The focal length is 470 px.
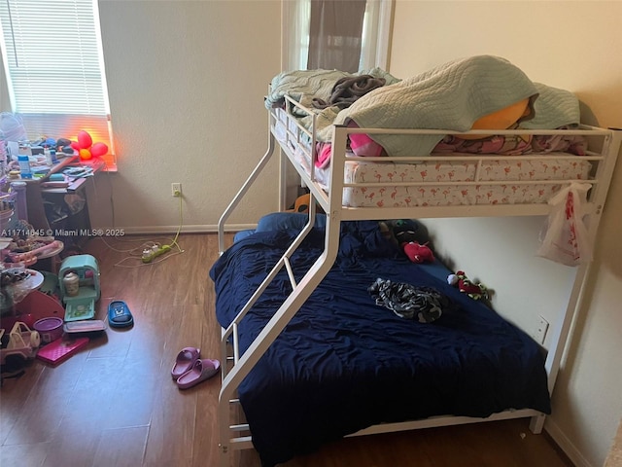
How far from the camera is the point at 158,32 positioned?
3.37 m

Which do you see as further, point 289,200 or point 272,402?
point 289,200

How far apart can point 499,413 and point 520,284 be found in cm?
54

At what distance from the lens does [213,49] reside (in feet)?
11.3

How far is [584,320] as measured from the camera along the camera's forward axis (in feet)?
5.62

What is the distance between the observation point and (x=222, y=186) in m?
3.78

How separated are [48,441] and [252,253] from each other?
4.17 ft

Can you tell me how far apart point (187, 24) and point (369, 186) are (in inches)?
102

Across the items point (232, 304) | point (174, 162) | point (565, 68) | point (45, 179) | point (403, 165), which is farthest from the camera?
point (174, 162)

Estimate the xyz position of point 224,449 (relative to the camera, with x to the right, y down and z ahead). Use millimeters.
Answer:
(-295, 739, 1628)

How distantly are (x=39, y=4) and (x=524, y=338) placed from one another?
364cm

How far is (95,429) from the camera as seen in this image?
185 cm

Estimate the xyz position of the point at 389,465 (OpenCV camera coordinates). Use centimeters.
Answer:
(29, 85, 175)

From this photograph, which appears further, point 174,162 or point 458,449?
point 174,162

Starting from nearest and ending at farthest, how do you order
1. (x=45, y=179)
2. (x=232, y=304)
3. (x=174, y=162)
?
(x=232, y=304)
(x=45, y=179)
(x=174, y=162)

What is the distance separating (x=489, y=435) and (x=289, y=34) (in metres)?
2.85

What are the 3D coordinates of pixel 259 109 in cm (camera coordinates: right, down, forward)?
(-40, -95, 364)

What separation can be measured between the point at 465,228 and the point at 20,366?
2.24 m

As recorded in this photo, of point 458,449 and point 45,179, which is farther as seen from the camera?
point 45,179

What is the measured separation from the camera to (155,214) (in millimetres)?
3779

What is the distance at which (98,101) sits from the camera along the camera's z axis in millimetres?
3533

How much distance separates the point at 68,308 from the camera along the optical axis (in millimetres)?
2574

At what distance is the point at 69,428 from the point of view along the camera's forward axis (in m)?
1.85
